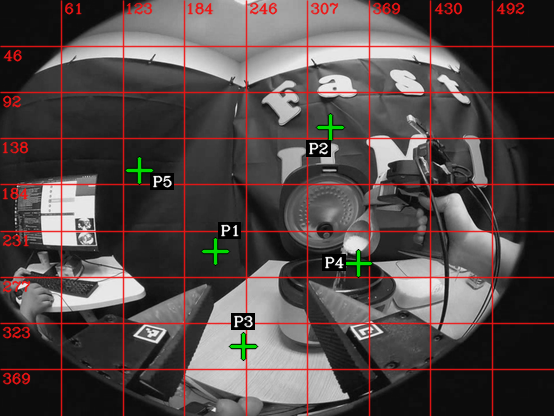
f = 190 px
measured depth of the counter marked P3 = 10.1 inches.
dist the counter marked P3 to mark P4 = 12.6 inches.
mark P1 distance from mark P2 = 37.4 inches.
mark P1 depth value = 36.7 inches.
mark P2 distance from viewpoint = 31.9 inches.
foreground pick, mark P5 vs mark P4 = Mark P4.
